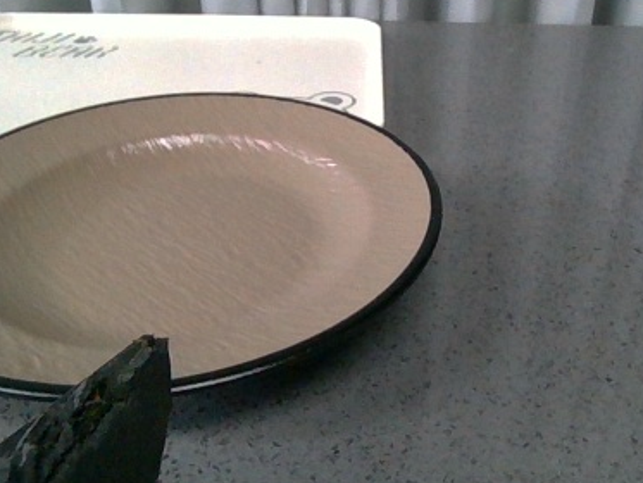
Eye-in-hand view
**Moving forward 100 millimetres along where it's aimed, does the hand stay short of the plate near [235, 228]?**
yes

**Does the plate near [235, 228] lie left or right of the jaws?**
left

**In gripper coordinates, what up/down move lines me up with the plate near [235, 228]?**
102 millimetres down

